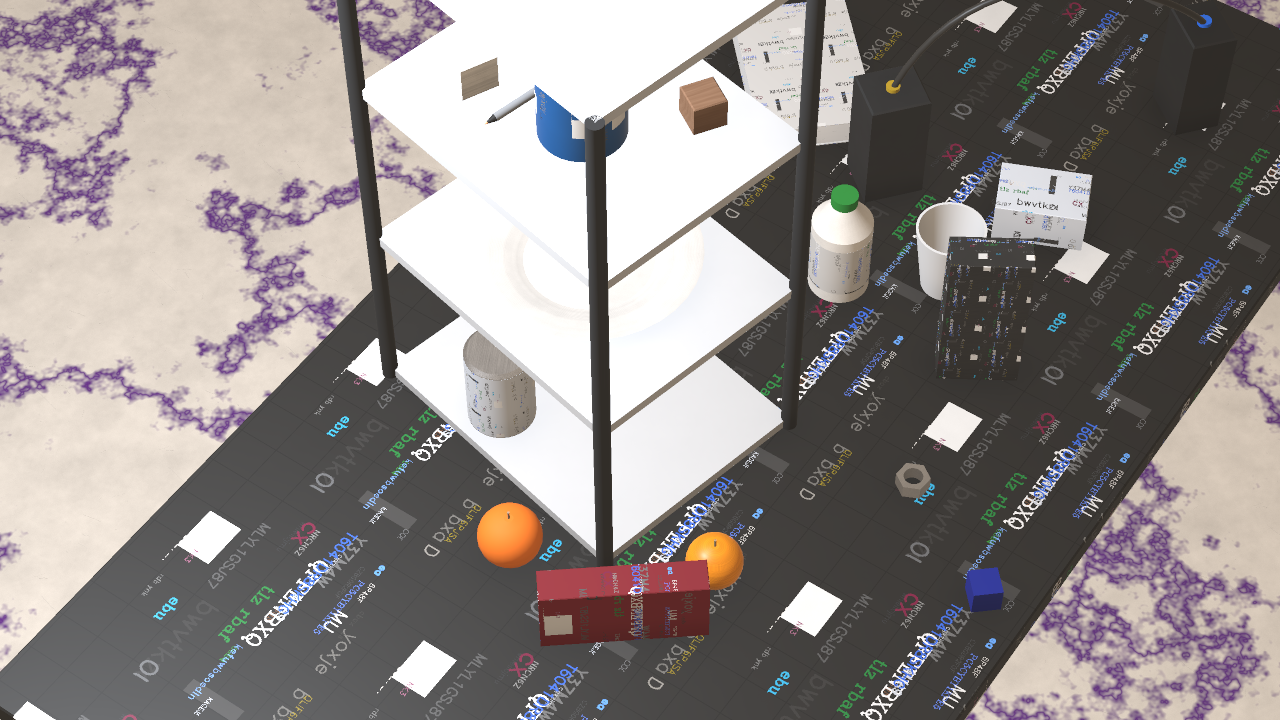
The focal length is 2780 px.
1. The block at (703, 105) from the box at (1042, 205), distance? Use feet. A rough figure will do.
2
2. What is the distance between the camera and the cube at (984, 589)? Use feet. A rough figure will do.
9
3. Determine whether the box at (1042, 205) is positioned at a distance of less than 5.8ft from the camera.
No.
